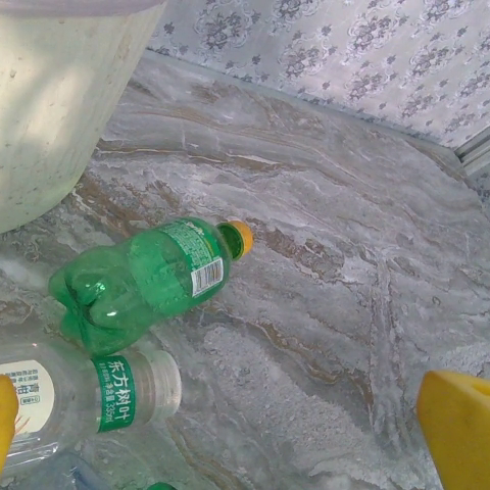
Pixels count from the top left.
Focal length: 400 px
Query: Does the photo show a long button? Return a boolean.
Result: false
